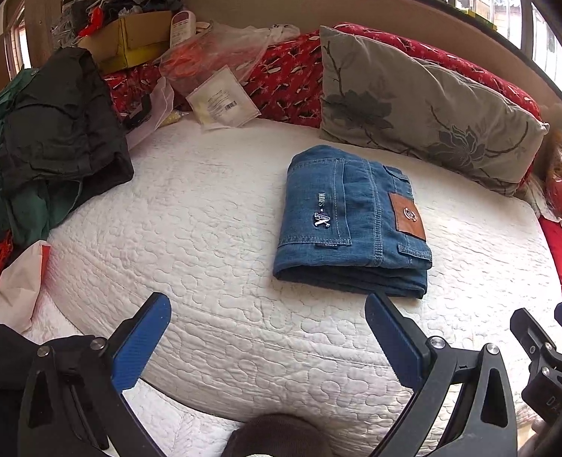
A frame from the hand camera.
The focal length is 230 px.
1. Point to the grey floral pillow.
(x=421, y=104)
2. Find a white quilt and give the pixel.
(x=204, y=224)
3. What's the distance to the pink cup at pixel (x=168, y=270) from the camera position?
Not in the image
